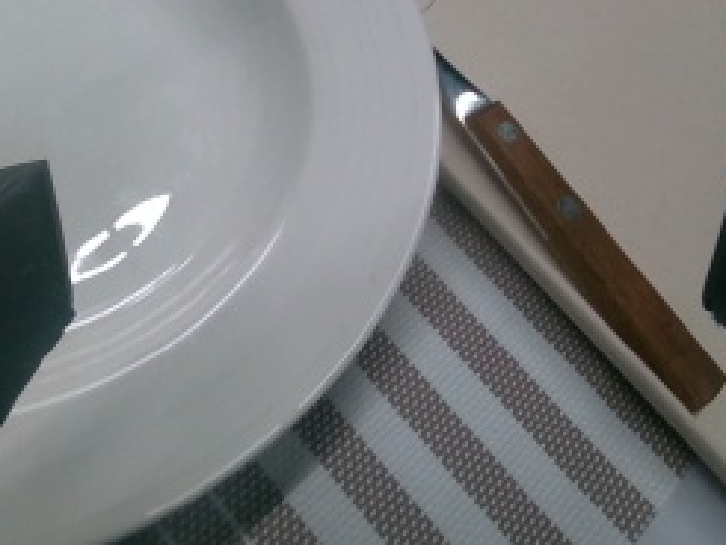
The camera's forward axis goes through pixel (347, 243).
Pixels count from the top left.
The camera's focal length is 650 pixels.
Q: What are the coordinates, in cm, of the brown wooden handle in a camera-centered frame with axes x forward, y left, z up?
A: (16.8, -7.3, -1.4)
